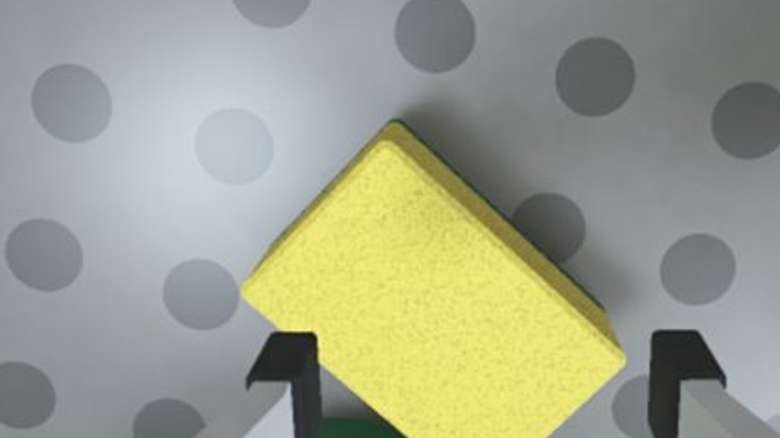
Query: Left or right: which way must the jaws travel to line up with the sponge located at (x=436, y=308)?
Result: left
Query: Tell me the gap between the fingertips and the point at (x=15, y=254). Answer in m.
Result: 0.190m
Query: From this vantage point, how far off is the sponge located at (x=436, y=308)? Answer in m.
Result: 0.224m
